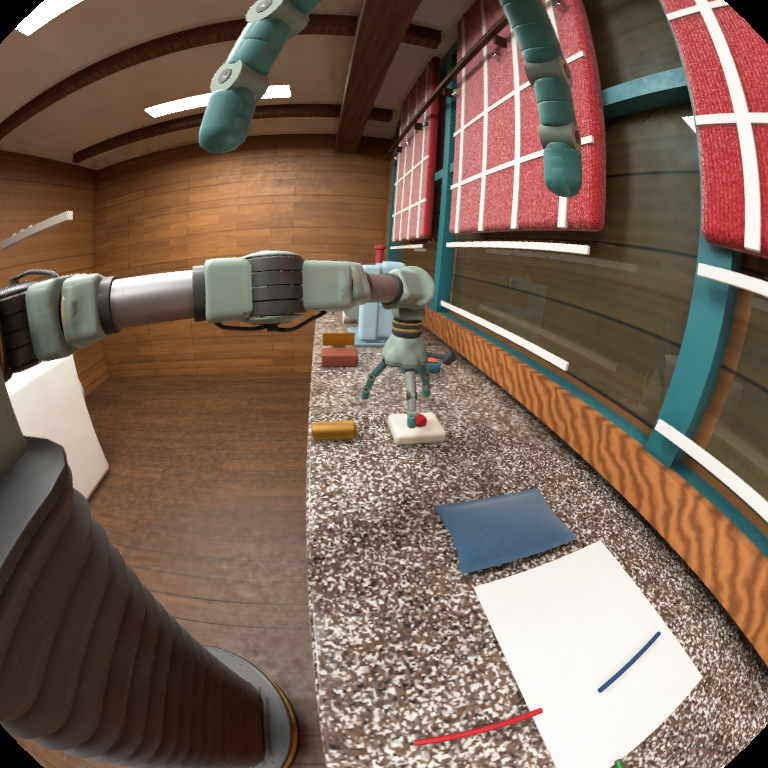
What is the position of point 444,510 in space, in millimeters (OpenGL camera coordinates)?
(99, -208, -473)

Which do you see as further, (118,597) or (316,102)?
(316,102)

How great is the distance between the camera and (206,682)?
30.4 cm

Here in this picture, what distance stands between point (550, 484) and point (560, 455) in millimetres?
129

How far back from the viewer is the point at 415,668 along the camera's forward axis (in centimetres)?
24.1

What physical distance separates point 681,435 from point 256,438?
7.856ft

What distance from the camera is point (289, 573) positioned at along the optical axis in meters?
1.21

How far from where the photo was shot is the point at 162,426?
7.121 ft

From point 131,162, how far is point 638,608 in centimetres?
467.2

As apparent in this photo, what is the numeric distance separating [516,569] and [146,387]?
378.6 centimetres

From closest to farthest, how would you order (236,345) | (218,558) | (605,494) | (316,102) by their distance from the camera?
(605,494) < (218,558) < (316,102) < (236,345)

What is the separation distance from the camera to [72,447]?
1163 mm

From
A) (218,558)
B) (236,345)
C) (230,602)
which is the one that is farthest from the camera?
(236,345)

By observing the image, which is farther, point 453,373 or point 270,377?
point 270,377

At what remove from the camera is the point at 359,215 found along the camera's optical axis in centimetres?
290.7

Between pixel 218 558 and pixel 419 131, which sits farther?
pixel 419 131

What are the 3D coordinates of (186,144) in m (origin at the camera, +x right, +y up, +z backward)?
(-2.126, 2.579, -2.128)

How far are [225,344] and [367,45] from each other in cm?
312.8

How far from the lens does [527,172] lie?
0.66 meters

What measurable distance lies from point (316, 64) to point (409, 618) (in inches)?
100.36

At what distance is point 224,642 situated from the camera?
2.674 feet

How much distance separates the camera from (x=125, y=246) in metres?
2.42

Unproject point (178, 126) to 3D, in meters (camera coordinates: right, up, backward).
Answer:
(-1.761, 2.207, -1.562)
